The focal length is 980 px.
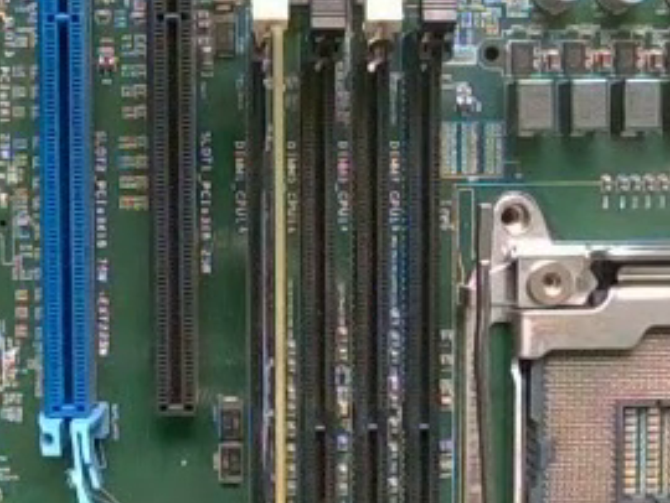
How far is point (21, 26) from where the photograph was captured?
0.611ft

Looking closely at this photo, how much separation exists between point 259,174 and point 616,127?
2.80 inches

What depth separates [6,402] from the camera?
0.626 feet

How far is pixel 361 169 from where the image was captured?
19.5cm

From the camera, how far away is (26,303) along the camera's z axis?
0.190m

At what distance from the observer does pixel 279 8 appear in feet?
0.569

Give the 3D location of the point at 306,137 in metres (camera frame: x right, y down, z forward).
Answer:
(-0.006, -0.022, 0.192)

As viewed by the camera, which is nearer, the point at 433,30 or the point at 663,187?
the point at 433,30

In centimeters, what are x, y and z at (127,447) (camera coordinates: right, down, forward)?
(-4.2, 3.9, 19.4)

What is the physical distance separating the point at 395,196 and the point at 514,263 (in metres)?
0.027

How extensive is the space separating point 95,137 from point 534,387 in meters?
0.101

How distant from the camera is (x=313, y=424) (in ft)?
0.644

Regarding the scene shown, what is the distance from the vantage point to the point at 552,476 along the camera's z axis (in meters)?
0.203

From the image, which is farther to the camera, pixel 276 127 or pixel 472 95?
pixel 472 95

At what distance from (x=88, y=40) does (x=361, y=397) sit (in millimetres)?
88

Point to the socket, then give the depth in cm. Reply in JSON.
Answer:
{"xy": [661, 444], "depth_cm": 20.7}

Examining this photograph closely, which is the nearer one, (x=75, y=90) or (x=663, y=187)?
(x=75, y=90)

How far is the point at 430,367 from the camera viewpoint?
19.7cm
